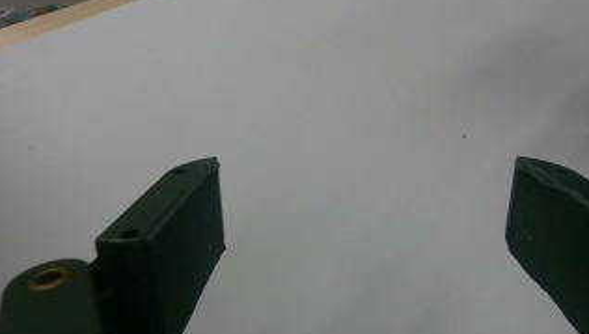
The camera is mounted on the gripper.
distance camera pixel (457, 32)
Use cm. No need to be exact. 36 cm.
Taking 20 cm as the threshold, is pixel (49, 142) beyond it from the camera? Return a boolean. True
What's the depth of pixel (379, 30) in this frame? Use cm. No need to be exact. 37 cm.
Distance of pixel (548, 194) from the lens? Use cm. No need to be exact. 8 cm.
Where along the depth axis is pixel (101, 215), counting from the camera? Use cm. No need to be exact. 24 cm.
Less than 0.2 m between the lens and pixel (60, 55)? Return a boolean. False
